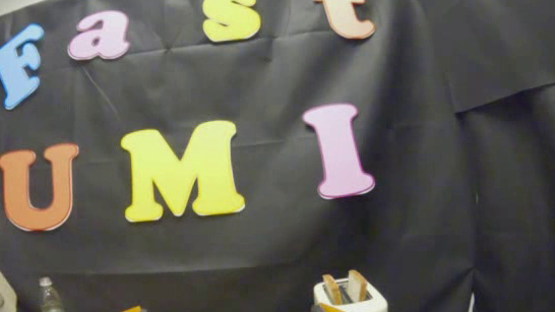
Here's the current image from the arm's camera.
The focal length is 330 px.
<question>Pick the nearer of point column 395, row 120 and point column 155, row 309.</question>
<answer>point column 155, row 309</answer>
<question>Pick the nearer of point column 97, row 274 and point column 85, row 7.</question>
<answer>point column 97, row 274</answer>
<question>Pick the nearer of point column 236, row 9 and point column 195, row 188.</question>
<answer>point column 195, row 188</answer>
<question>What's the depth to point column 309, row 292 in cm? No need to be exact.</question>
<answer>88 centimetres</answer>
